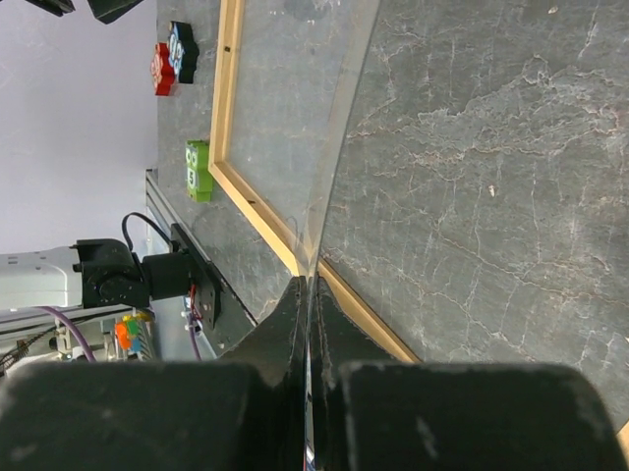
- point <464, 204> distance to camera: 20.9 cm
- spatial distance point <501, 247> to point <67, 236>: 81.8 cm
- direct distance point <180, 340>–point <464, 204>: 60.4 cm
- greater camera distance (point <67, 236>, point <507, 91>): Point <67, 236>
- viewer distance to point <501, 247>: 19.4 cm
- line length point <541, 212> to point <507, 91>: 5.4 cm
